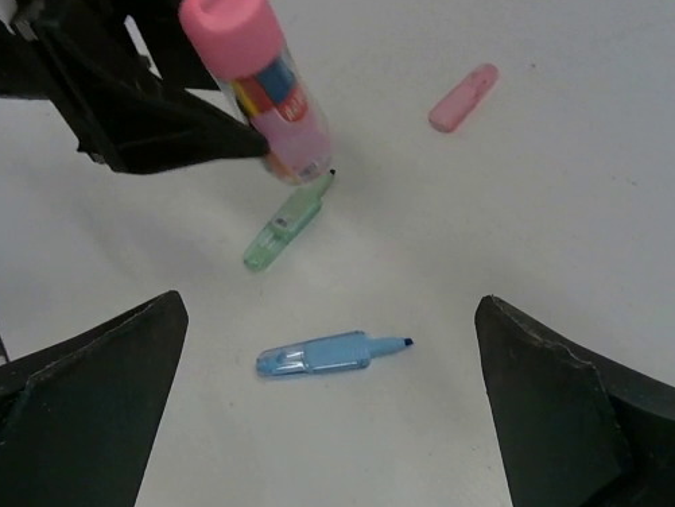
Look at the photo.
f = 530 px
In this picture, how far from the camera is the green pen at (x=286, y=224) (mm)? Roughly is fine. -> about 445 millimeters
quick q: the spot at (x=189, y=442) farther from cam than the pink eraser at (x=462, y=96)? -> no
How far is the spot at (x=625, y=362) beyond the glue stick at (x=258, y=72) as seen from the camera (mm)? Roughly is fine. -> about 91 millimeters
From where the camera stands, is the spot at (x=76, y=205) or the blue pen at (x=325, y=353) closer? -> the blue pen at (x=325, y=353)
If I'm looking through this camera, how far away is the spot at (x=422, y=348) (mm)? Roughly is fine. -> about 385 millimeters
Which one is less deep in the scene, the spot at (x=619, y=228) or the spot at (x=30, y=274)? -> the spot at (x=619, y=228)
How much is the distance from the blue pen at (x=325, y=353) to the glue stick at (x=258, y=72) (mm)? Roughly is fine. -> about 207 millimeters
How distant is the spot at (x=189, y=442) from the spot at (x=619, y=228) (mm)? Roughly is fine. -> about 360 millimeters
